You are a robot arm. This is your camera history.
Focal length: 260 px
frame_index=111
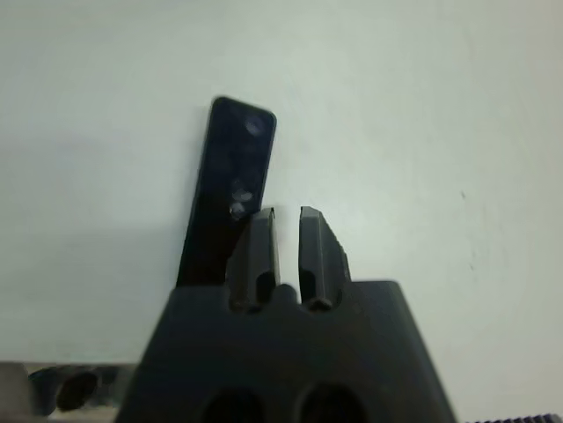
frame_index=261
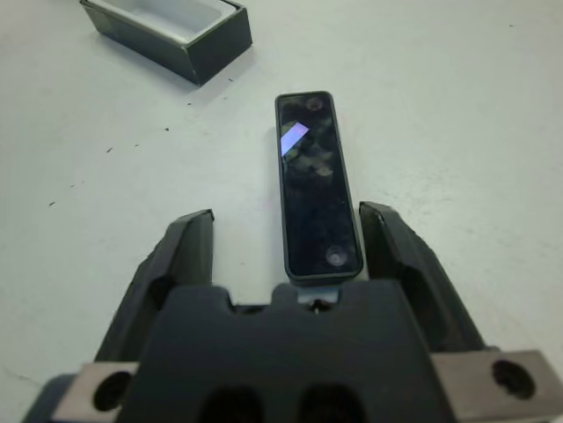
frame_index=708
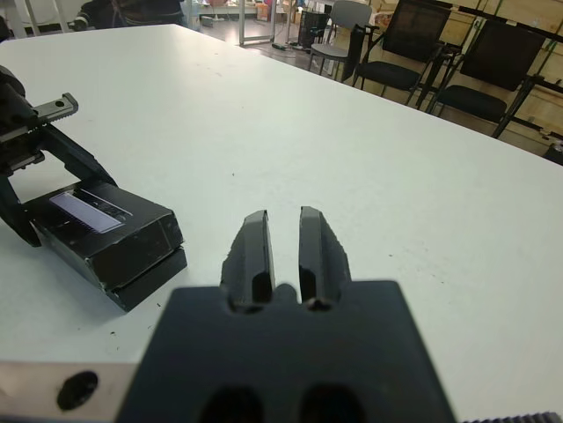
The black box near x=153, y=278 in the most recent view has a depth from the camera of 174 mm.
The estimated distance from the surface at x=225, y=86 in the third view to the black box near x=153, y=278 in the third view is 443 mm.
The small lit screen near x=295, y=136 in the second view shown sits 115 mm from the camera.
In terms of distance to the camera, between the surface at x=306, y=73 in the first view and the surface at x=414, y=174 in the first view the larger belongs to the surface at x=414, y=174 in the first view.
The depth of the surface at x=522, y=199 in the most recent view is 349 mm.
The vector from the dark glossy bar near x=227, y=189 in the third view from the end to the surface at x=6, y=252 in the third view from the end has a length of 89 mm.
